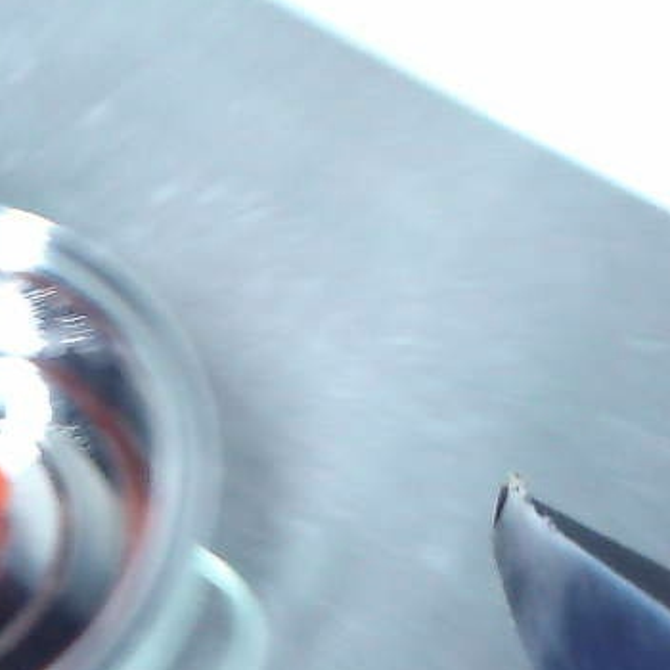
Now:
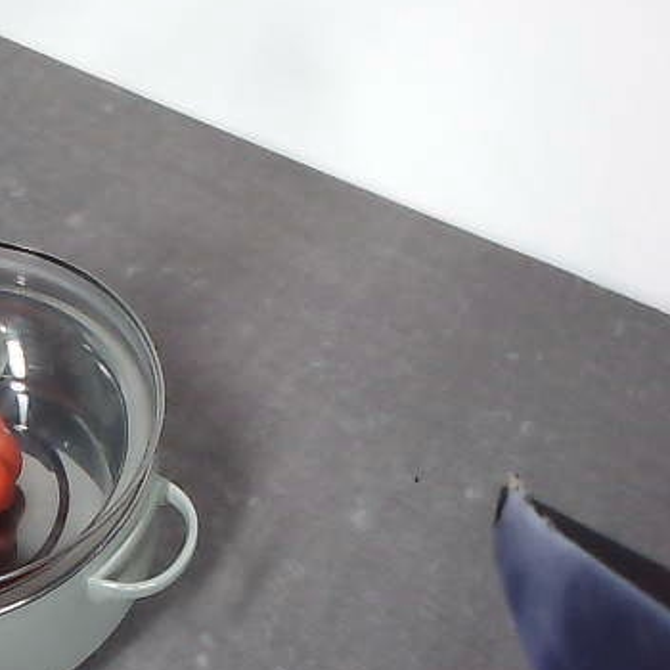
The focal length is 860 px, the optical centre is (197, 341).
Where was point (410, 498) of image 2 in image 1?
hidden
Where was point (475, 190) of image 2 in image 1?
[611, 119]
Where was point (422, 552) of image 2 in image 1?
hidden
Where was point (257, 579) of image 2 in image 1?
[309, 637]
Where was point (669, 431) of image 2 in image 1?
out of view
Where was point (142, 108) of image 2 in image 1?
out of view
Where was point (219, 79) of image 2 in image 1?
out of view
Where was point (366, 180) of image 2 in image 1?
[466, 92]
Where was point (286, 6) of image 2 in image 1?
out of view
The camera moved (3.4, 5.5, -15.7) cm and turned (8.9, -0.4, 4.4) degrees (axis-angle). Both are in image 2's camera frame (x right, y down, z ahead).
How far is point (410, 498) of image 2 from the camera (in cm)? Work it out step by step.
Same point in image 1: hidden, so can't triangulate
Estimated depth: about 61.6 cm
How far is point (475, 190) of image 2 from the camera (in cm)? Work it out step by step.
Same point in image 1: (611, 119)
Lens distortion: small
With the camera's turn undone = (611, 119) rotated by (-8.9, 0.4, -4.4) degrees = (593, 226)
Disparity in x = 593 - 475 = 118 px
Pixels from centre = 593 - 197 = 396 px
Depth = (focal length * move right - pixels from centre * move ahead) / disparity = (860 * 3.4 - 396 * (-15.7)) / 118 = (2924 - (-6217.2)) / 118 = 9141.2 / 118 = 77.5 cm
